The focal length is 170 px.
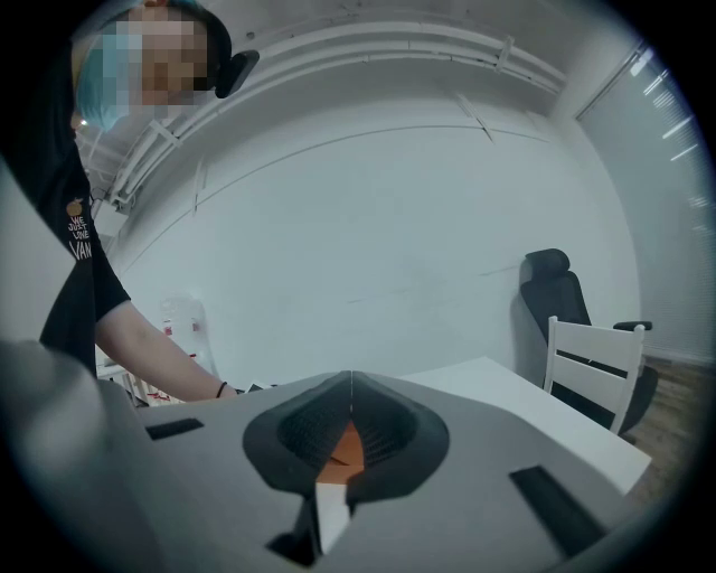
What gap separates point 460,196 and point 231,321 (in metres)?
1.601

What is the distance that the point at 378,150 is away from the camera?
89.0 centimetres

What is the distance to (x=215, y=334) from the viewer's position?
0.953 metres

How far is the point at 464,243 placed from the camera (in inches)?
31.58

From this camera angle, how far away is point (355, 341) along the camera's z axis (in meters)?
0.838

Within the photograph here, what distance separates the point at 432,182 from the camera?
84.0 cm

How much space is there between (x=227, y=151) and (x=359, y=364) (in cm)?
202.4

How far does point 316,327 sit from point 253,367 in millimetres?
521

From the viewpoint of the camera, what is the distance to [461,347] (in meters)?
0.772

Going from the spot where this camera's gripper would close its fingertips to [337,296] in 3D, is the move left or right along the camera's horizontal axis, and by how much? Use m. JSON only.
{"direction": "left", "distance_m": 0.095}

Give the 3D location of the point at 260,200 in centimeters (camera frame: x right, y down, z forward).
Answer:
(-64.1, -56.2, 96.2)

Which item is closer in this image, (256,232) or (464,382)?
(464,382)

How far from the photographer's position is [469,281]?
0.789 meters

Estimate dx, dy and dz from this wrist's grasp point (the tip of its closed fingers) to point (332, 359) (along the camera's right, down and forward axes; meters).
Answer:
(-0.121, 0.338, 0.738)

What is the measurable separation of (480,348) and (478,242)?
0.576 meters

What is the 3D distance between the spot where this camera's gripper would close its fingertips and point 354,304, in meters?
0.746

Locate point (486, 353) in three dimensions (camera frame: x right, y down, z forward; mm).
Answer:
(700, 366, 752)

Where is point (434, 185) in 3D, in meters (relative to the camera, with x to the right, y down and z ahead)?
(0.445, -0.578, 0.838)

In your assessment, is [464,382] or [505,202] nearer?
[464,382]

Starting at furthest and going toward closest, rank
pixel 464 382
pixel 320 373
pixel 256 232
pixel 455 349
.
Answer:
pixel 256 232 → pixel 320 373 → pixel 455 349 → pixel 464 382

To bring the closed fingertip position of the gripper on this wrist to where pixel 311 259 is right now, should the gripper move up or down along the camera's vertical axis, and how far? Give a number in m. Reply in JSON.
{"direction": "up", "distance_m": 0.198}

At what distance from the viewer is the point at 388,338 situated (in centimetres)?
82.0

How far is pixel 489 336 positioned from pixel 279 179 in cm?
158.3

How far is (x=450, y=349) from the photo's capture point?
0.779 metres

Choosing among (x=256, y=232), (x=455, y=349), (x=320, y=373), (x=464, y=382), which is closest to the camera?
(x=464, y=382)

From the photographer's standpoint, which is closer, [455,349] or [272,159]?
[455,349]

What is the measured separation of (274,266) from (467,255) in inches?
41.96
